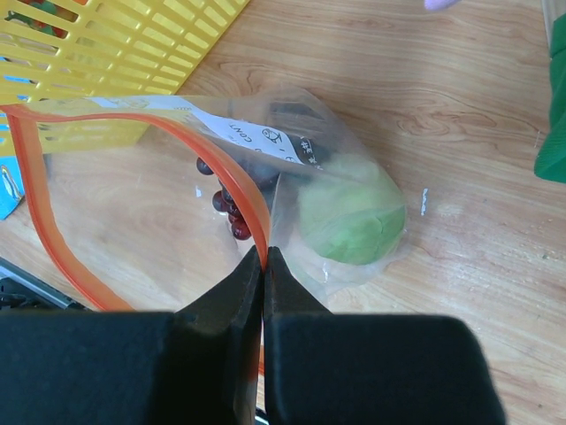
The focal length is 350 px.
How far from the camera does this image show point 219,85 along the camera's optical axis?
39.0 cm

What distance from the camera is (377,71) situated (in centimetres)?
32.7

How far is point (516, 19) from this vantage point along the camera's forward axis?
28.3 cm

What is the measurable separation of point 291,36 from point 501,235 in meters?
0.278

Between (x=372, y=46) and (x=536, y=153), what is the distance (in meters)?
0.172

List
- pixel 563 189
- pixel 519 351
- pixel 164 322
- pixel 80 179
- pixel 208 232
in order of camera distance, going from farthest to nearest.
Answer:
pixel 80 179, pixel 208 232, pixel 519 351, pixel 563 189, pixel 164 322

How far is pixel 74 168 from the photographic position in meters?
0.487

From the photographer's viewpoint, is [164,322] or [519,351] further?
[519,351]

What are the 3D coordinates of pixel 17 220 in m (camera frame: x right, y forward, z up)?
(-0.421, 0.544, -0.017)

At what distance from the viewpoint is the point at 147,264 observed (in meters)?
0.453

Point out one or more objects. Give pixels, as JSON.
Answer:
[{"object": "white printed label", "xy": [257, 136]}, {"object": "zipper", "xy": [249, 222]}]

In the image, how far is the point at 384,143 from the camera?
331mm

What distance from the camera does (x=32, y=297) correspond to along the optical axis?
1.759ft

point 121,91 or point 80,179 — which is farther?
point 80,179

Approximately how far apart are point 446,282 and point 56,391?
0.346 m

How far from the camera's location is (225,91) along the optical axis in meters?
0.388

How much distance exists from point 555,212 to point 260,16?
33.7 cm

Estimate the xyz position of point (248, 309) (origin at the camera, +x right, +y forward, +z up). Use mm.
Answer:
(-7, 82, -24)
